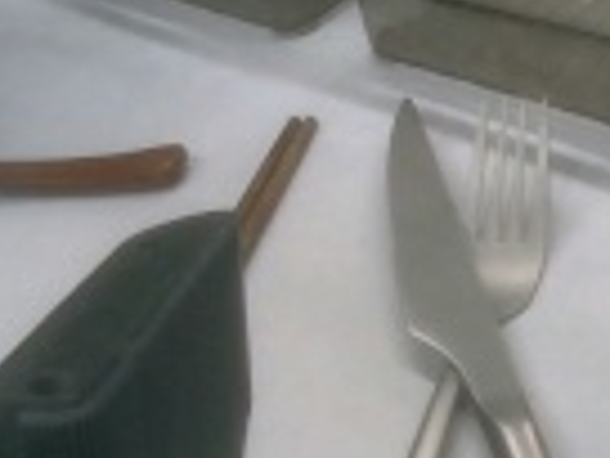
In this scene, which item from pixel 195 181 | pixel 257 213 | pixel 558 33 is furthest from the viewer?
pixel 195 181

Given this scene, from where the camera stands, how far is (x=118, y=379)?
0.233 ft

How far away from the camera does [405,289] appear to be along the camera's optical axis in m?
0.24

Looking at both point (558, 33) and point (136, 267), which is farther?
point (558, 33)

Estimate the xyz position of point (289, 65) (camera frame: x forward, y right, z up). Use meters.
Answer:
(0.353, -0.004, 0.059)

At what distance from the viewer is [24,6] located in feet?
1.46

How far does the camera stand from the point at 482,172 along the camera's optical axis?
0.28 m

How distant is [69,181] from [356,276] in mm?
109

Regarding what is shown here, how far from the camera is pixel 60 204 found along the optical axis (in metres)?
0.32

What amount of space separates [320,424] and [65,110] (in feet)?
0.62

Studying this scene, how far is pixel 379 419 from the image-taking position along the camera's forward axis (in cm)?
22.3

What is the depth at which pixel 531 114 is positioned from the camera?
29.1 cm

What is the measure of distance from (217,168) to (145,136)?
0.04 meters

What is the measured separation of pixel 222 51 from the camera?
37.3cm

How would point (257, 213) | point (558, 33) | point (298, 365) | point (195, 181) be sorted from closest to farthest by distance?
point (298, 365) → point (558, 33) → point (257, 213) → point (195, 181)

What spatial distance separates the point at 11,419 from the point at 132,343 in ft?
0.03

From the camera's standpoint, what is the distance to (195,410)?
8.6 centimetres

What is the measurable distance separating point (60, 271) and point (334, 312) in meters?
0.09

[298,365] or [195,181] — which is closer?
[298,365]

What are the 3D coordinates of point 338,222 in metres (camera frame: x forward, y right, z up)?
(0.280, 0.011, 0.002)

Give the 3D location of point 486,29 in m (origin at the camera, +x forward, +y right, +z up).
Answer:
(0.288, 0.055, 0.060)

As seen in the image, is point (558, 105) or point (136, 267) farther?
point (558, 105)

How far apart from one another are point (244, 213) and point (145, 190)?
0.04m
